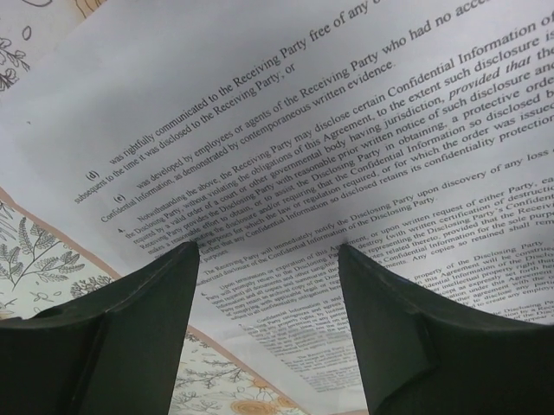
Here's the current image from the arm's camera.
Question: Which one is more in the foreground, the surface at (190, 183) or the surface at (239, 395)?
Answer: surface at (190, 183)

Question: Which one is more in the foreground, the surface at (115, 258) or the surface at (148, 162)?
Answer: surface at (148, 162)

Question: Which one is more in the foreground, the surface at (217, 354) or the surface at (438, 391)?
Answer: surface at (438, 391)

Question: Distance of the surface at (152, 356) from camera < 7 cm? Return a boolean.
Answer: False

